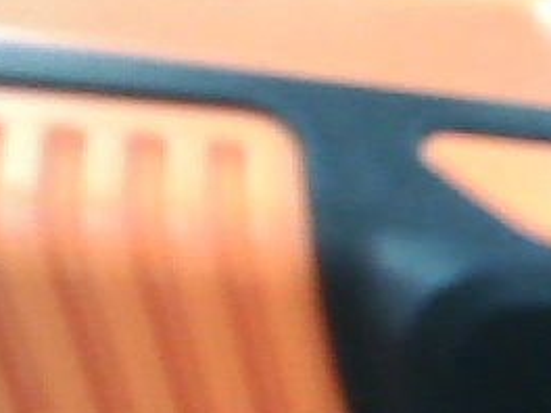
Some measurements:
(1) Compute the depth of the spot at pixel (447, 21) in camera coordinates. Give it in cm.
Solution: Roughly 6.3 centimeters.
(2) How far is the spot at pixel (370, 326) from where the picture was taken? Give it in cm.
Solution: I'd estimate 5.0 centimeters.
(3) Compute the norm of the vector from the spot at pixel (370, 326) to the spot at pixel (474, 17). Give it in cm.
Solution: Around 2.3 centimeters, point to point.
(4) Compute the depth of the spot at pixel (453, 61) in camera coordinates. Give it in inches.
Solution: Somewhere near 2.4 inches.
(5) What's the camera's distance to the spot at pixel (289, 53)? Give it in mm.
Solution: Maybe 59 millimeters.
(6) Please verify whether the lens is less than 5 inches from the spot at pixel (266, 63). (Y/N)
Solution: Y.
